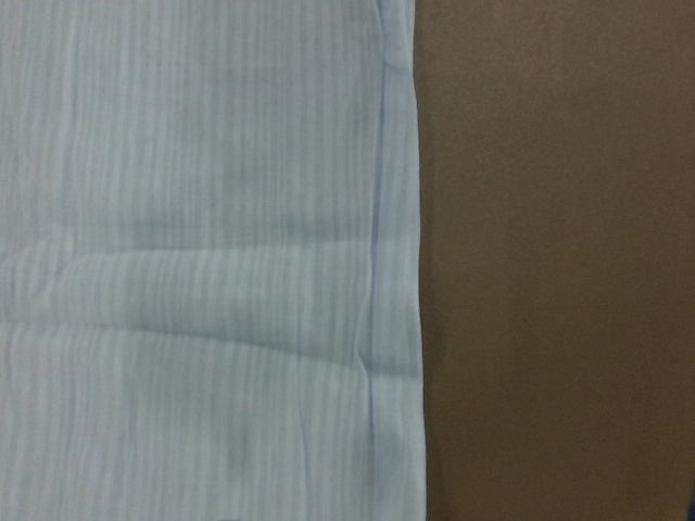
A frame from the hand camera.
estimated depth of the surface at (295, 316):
0.174 m
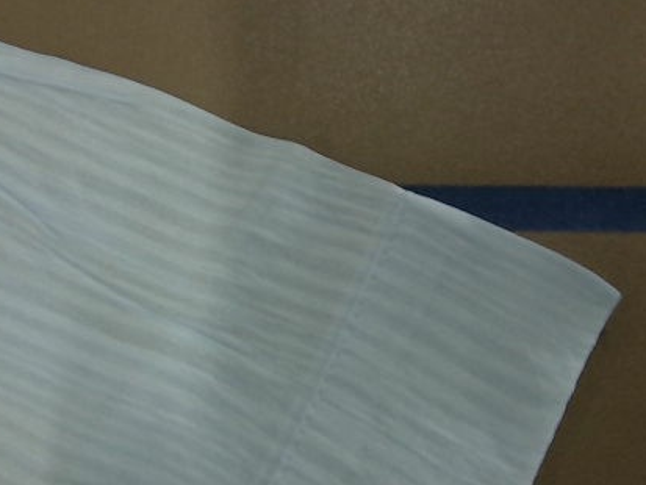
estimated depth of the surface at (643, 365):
0.157 m
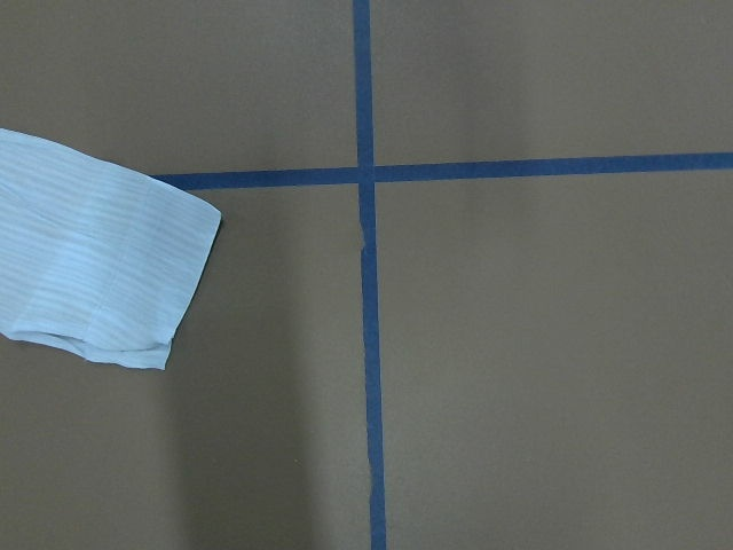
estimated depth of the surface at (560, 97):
0.323 m
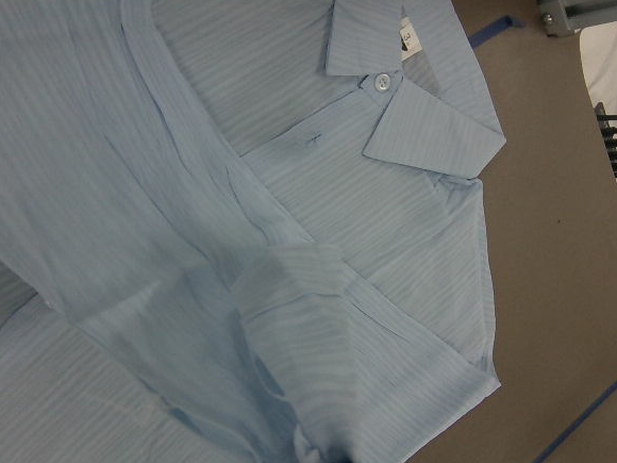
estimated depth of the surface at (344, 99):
0.344 m
